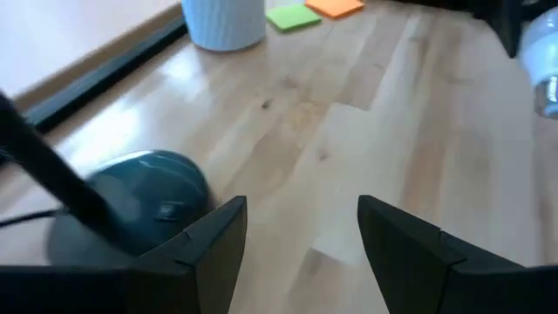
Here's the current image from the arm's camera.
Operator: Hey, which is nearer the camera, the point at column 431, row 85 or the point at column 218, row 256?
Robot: point at column 218, row 256
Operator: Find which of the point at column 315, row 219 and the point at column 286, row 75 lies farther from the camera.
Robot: point at column 286, row 75
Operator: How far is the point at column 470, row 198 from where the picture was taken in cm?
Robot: 25.1
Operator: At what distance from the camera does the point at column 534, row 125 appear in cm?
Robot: 30.6
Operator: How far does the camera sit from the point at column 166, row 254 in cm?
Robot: 6.2
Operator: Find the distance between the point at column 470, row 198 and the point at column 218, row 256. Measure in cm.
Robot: 25.8
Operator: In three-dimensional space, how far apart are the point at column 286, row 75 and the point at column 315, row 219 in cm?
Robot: 21.2
